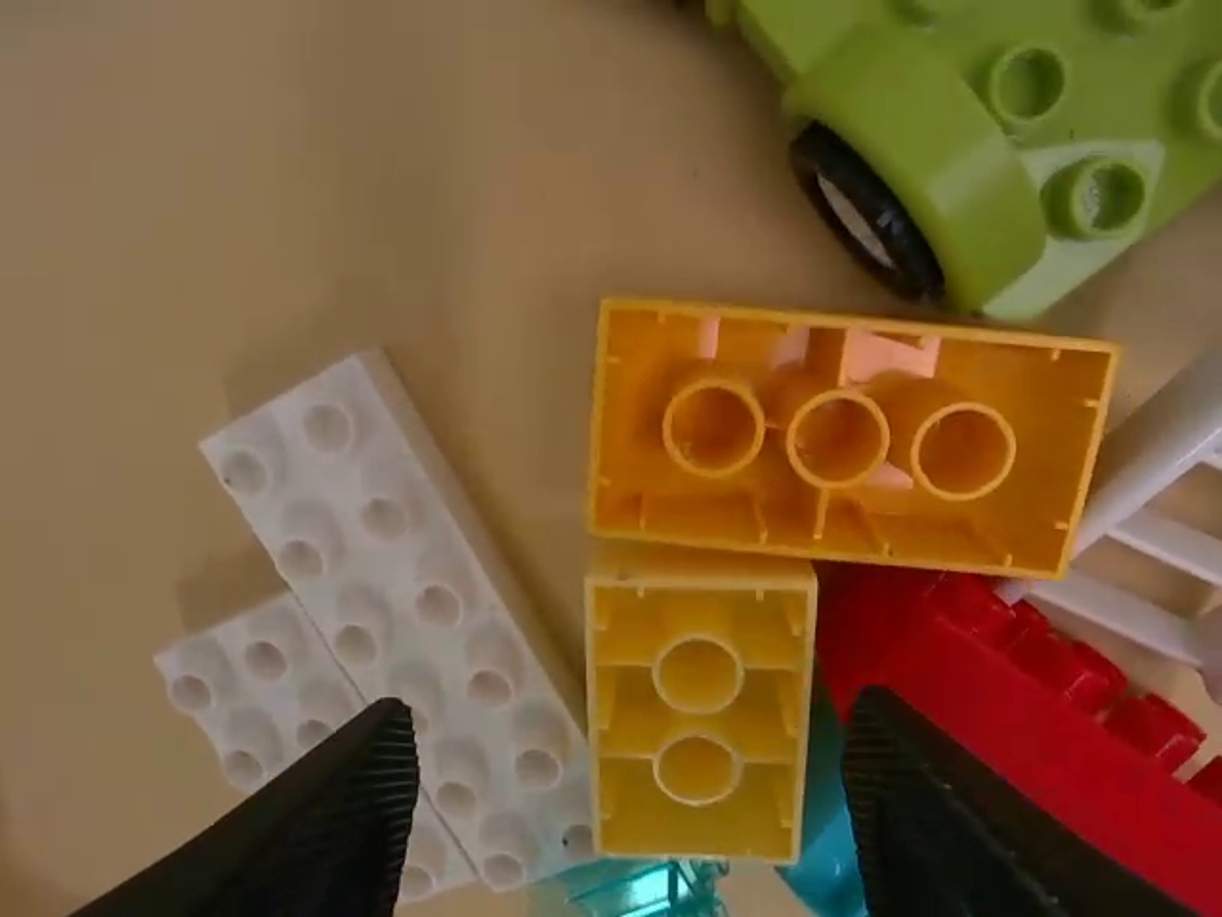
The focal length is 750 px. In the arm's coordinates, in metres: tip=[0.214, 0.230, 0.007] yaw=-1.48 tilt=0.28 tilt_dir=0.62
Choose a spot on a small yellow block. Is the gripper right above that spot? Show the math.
Small yellow block: pixel (695, 711)
Where the gripper would land: (645, 678)
Gap right in the image ≈ 0.008 m
Gap up in the image ≈ -0.005 m
Image right, in the arm's axes = (cos(yaw), sin(yaw)) = (cos(-1.48), sin(-1.48)) = (0.091, -0.996)
Image up, in the arm's axes = (-sin(yaw), cos(yaw)) = (0.996, 0.091)
Move = gap right × image right + gap up × image up = 0.008 × (0.091, -0.996) + (-0.005) × (0.996, 0.091) = (-0.004, -0.008) m
New position = tip + move = (0.214, 0.230) + (-0.004, -0.008) = (0.210, 0.222) m
Length of the move = √((-0.004)² + (-0.008)²) = 0.009 m
Lined up (within 0.02 m)? 0.009 < 0.02, so yes
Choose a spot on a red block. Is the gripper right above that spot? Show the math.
Red block: pixel (974, 688)
Where the gripper would land: (645, 678)
Gap right in the image ≈ 0.046 m
Gap up in the image ≈ 0.002 m
Image right, in the arm's axes = (cos(yaw), sin(yaw)) = (cos(-1.48), sin(-1.48)) = (0.091, -0.996)
Image up, in the arm's axes = (-sin(yaw), cos(yaw)) = (0.996, 0.091)
Move = gap right × image right + gap up × image up = 0.046 × (0.091, -0.996) + 0.002 × (0.996, 0.091) = (0.006, -0.046) m
New position = tip + move = (0.214, 0.230) + (0.006, -0.046) = (0.220, 0.184) m
Length of the move = √(0.006² + (-0.046)²) = 0.046 m
Lined up (within 0.02 m)? 0.046 ≥ 0.02, so no
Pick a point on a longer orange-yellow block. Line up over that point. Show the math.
Longer orange-yellow block: pixel (841, 434)
Where the gripper would land: (645, 678)
Gap right in the image ≈ 0.026 m
Gap up in the image ≈ 0.037 m
Image right, in the arm's axes = (cos(yaw), sin(yaw)) = (cos(-1.48), sin(-1.48)) = (0.091, -0.996)
Image up, in the arm's axes = (-sin(yaw), cos(yaw)) = (0.996, 0.091)
Move = gap right × image right + gap up × image up = 0.026 × (0.091, -0.996) + 0.037 × (0.996, 0.091) = (0.039, -0.023) m
New position = tip + move = (0.214, 0.230) + (0.039, -0.023) = (0.253, 0.207) m
Length of the move = √(0.039² + (-0.023)²) = 0.045 m
Lined up to begin with (within 0.02 m)? 0.045 ≥ 0.02, so no
